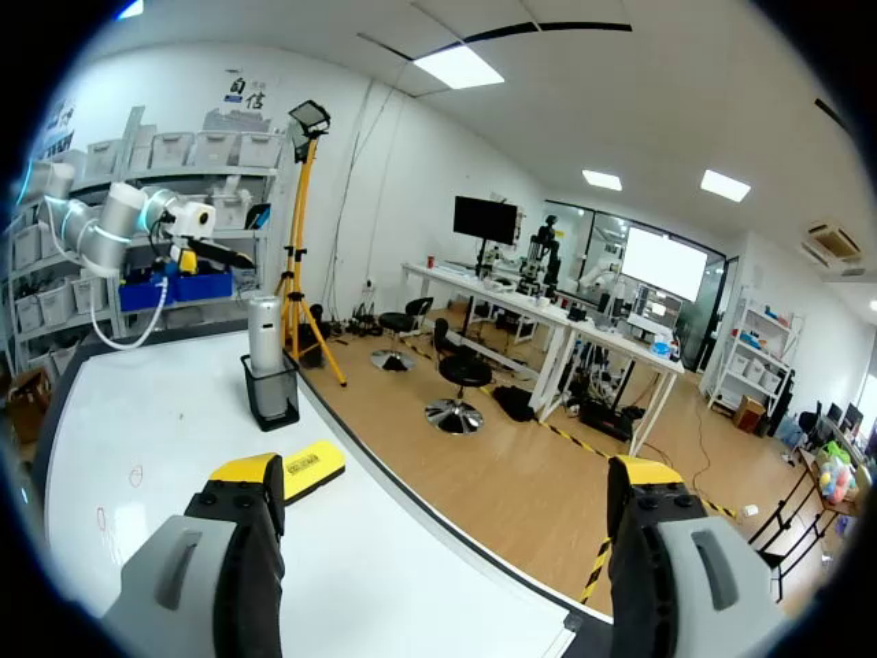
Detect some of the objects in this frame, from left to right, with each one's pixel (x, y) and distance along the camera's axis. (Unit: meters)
1. white plastic bin: [258, 150], 1.264 m
2. black mesh pen holder: [273, 400], 0.362 m
3. yellow tripod: [289, 285], 2.010 m
4. black stool: [396, 324], 2.076 m
5. black stool: [456, 416], 1.745 m
6. black monitor: [493, 221], 2.320 m
7. white projection screen: [676, 267], 1.428 m

